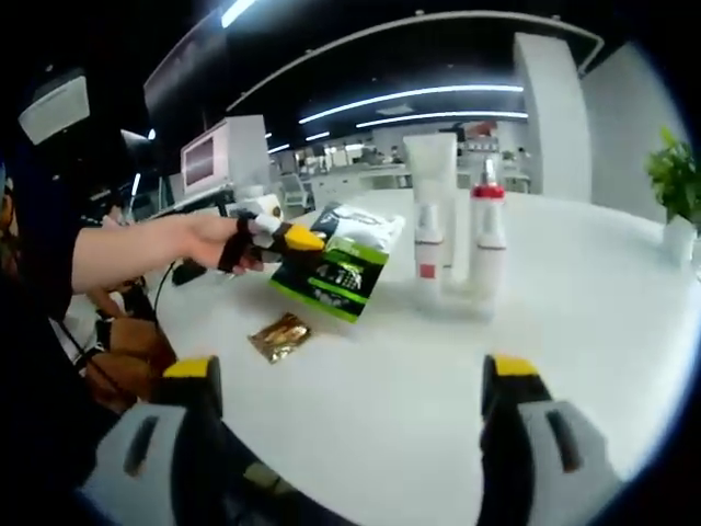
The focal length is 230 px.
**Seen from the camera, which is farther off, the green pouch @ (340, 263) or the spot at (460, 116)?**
the spot at (460, 116)

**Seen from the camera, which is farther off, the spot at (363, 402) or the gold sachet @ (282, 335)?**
the gold sachet @ (282, 335)

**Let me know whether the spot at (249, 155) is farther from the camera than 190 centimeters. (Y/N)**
Y

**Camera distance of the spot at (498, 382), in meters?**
0.069 meters

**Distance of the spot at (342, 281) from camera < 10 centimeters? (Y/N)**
N

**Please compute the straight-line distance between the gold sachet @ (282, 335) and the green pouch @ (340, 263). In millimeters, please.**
105 millimeters

